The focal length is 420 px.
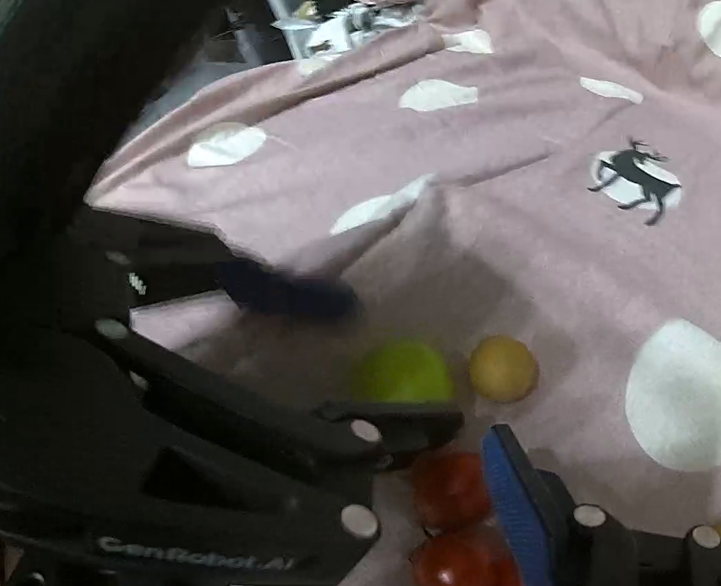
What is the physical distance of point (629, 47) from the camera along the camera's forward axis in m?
0.33

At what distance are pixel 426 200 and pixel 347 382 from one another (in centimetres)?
9.7

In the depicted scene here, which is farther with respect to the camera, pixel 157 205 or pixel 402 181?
pixel 157 205

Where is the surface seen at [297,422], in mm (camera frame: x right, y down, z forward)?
(-14, 28, 87)

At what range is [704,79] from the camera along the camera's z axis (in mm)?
278

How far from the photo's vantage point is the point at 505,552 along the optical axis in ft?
0.36

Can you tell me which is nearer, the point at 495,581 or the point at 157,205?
the point at 495,581

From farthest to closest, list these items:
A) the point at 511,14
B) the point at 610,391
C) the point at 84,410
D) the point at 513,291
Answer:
the point at 511,14
the point at 513,291
the point at 610,391
the point at 84,410

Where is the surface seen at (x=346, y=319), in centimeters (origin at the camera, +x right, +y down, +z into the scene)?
(-0.6, 1.1, 18.1)

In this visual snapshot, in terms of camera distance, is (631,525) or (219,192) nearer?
(631,525)

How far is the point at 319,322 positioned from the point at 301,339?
1.1cm

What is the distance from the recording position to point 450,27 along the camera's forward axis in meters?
0.45

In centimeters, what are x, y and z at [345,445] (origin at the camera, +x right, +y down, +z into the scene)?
(-0.3, 3.3, 8.9)

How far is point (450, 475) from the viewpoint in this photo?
0.408 ft

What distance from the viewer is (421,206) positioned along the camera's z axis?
0.669 feet

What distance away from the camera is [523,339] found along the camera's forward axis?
17.2 cm

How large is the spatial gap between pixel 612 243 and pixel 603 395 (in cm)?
9.7

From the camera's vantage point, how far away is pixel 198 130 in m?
0.36

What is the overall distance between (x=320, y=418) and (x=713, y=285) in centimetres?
22.3

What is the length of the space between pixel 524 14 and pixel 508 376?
0.47 metres

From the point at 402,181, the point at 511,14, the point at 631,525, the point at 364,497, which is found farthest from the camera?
the point at 511,14

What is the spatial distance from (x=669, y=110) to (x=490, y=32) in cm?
23.2

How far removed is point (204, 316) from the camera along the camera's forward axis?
21.1 cm
